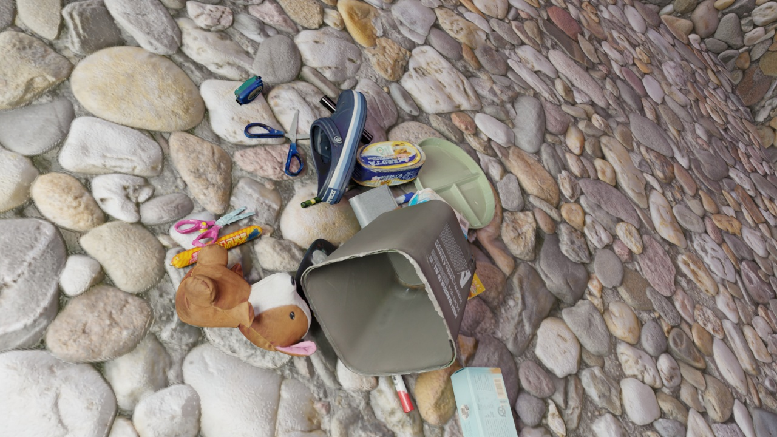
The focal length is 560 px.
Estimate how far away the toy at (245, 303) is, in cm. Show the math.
Edges: (175, 300), (316, 347)
Physical size parallel to the image plane: about 20.7 cm
Apparent size = sqrt((316 - 175)^2 + (347 - 300)^2) = 149 px
Distance = focal length * physical size / apparent size = 560 * 20.7 / 149 = 77.8 cm
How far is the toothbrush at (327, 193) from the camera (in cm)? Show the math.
Edges: (300, 203), (360, 187)
Physical size parallel to the image plane: about 11.6 cm
Apparent size = sqrt((360 - 300)^2 + (203 - 187)^2) = 62 px
Distance = focal length * physical size / apparent size = 560 * 11.6 / 62 = 104.8 cm
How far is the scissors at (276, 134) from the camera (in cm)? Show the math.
Edges: (244, 134), (308, 134)
Physical size parallel to the image plane: about 11.7 cm
Apparent size = 308 - 244 = 64 px
Distance = focal length * physical size / apparent size = 560 * 11.7 / 64 = 102.4 cm
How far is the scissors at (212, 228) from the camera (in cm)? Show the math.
Edges: (169, 231), (255, 214)
Physical size parallel to the image plane: about 13.4 cm
Apparent size = sqrt((255 - 169)^2 + (231 - 214)^2) = 88 px
Distance = focal length * physical size / apparent size = 560 * 13.4 / 88 = 85.3 cm
